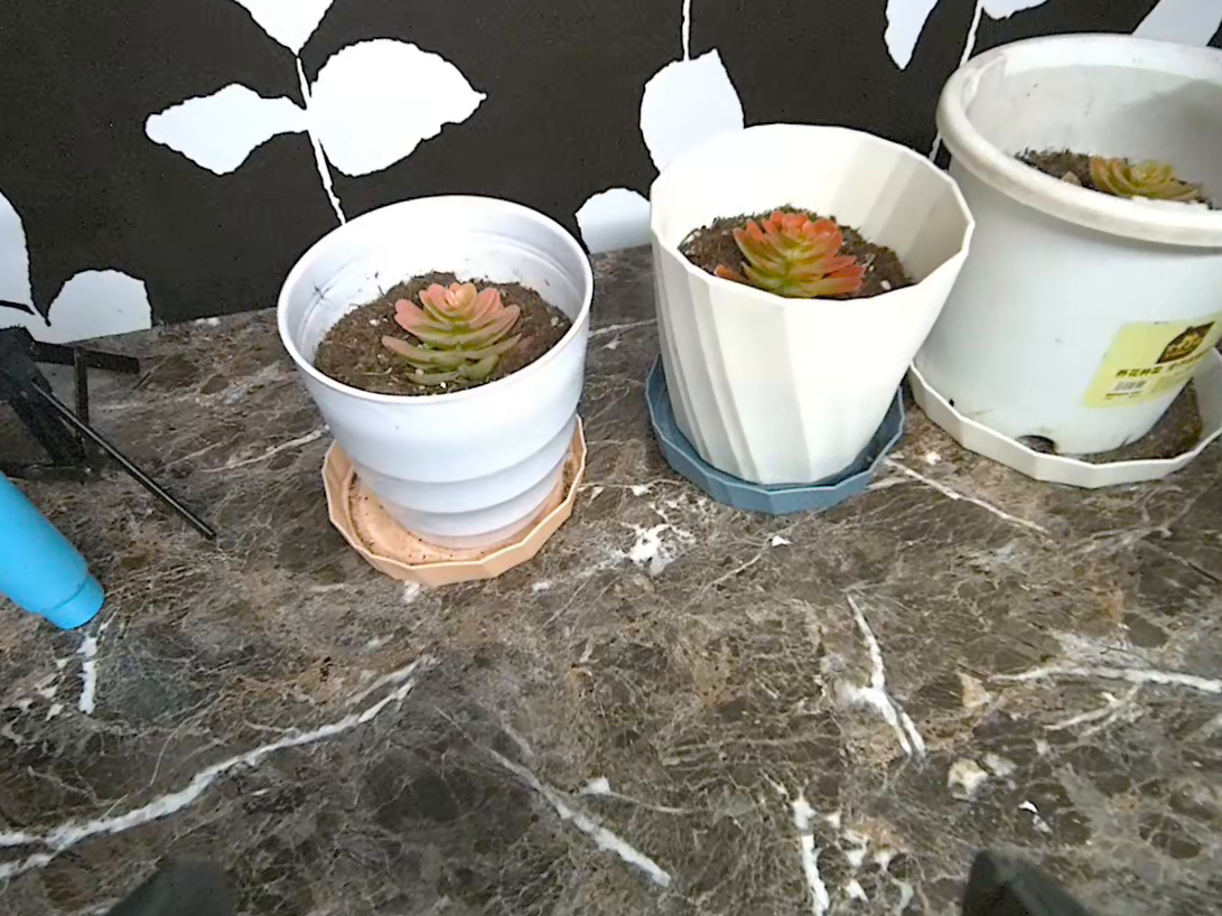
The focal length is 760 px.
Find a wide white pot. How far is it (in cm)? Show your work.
Pixel: (1100, 295)
Edges: (949, 80), (1219, 337)
Size in the image = √((1219 − 949)² + (337 − 80)²) = 373 px
True size ≈ 16.1 cm
Distance = focal length × true size / size in the image = 760 × 16.1 / 373 = 32.8 cm
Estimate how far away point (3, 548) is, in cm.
31.3
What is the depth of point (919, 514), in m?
0.378
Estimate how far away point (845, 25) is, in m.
0.499
